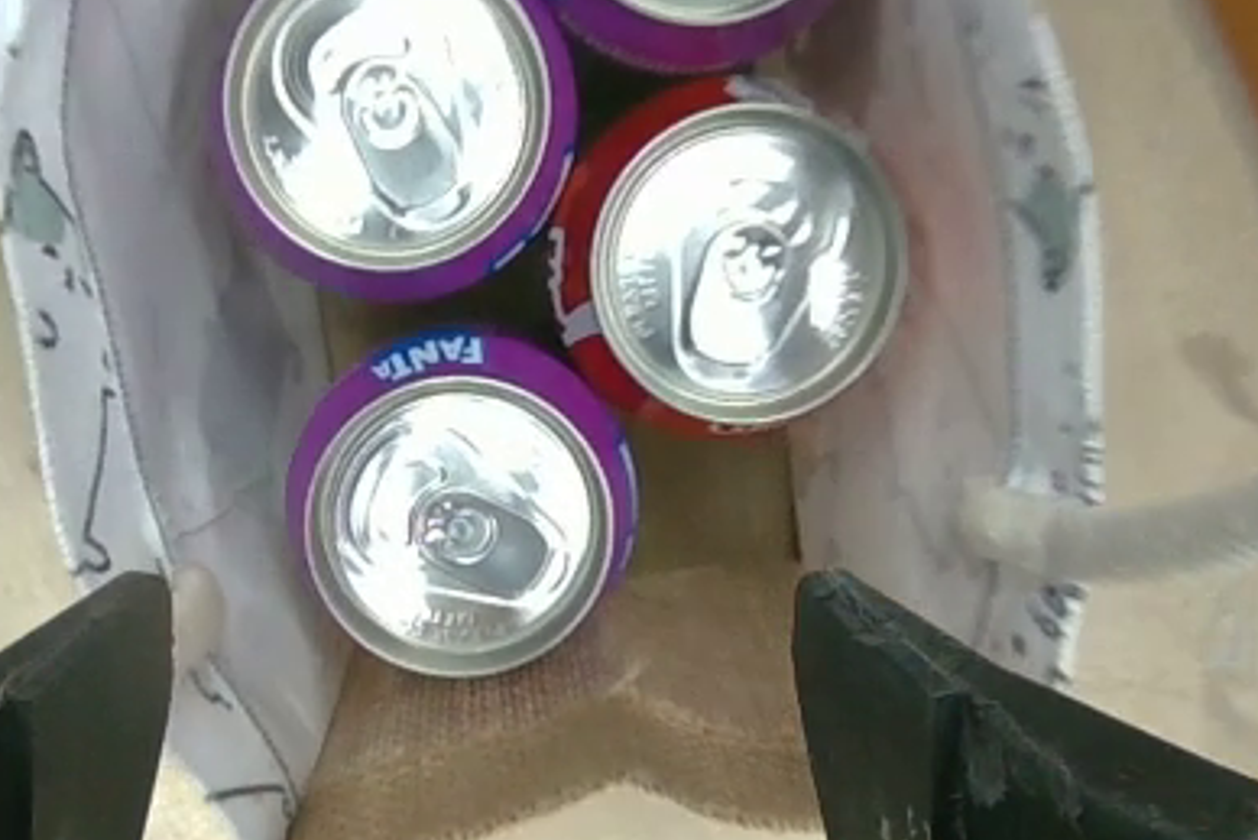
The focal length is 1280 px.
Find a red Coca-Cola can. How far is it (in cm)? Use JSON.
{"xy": [724, 238], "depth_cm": 21.5}
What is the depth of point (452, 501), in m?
0.22
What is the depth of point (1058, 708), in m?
0.10
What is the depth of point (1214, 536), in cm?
15.5
